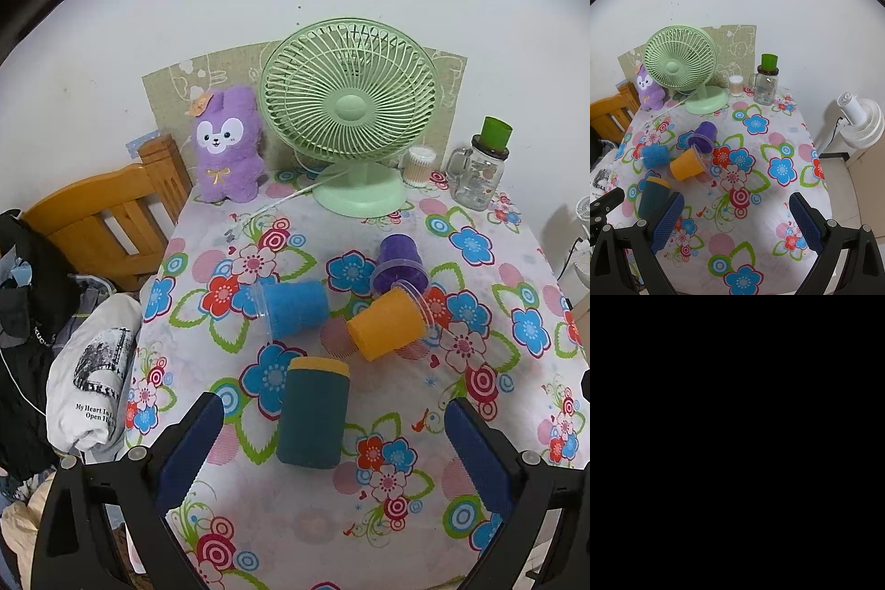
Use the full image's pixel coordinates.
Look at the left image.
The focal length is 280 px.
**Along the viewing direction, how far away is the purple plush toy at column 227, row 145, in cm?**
38.7

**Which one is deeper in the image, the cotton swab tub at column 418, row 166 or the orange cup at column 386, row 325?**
cotton swab tub

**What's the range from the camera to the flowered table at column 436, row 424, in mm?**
295

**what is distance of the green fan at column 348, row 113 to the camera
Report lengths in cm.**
25.6

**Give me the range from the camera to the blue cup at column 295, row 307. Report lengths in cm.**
30.8

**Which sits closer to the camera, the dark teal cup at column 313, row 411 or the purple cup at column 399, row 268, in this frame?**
dark teal cup

